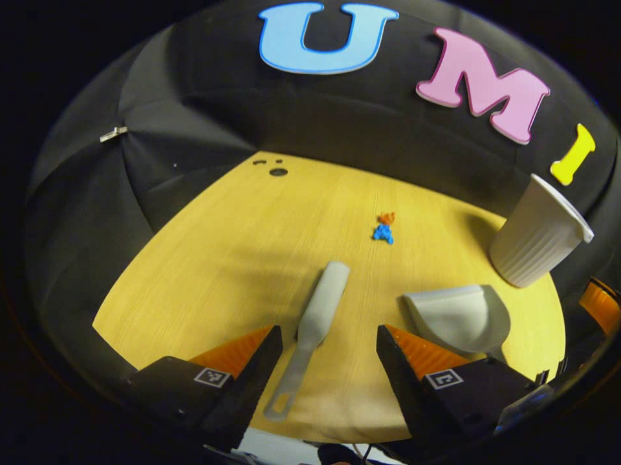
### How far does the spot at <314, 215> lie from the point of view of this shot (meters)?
0.453 meters.

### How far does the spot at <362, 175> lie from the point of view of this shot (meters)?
0.618 meters.

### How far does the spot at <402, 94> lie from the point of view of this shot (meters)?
0.358 meters.

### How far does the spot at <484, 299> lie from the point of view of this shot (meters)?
0.273 meters.

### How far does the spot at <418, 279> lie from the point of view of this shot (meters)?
0.337 meters.

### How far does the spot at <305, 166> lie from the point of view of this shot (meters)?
0.639 meters.

